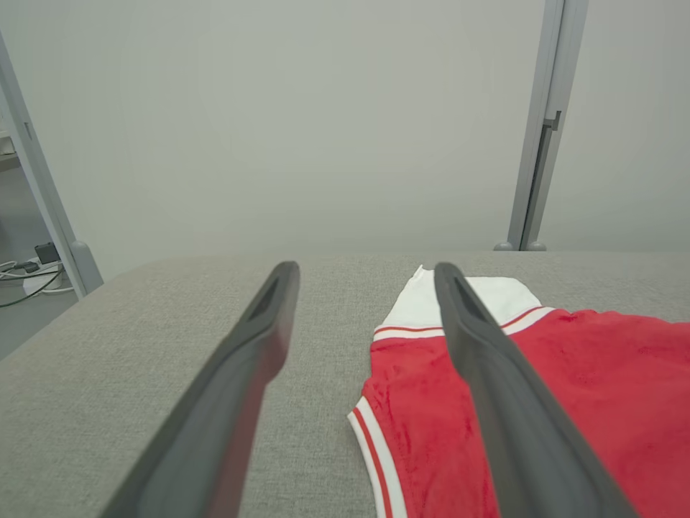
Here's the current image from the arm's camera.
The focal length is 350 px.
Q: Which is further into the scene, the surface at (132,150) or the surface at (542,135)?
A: surface at (132,150)
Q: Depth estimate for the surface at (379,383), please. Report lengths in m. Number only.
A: 0.252
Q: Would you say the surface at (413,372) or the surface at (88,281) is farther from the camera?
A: surface at (88,281)
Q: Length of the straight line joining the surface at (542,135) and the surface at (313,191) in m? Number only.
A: 0.468
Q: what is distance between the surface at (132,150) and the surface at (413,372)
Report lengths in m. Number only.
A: 0.769
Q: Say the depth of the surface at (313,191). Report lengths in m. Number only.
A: 0.745
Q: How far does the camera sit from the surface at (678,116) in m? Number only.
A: 0.571
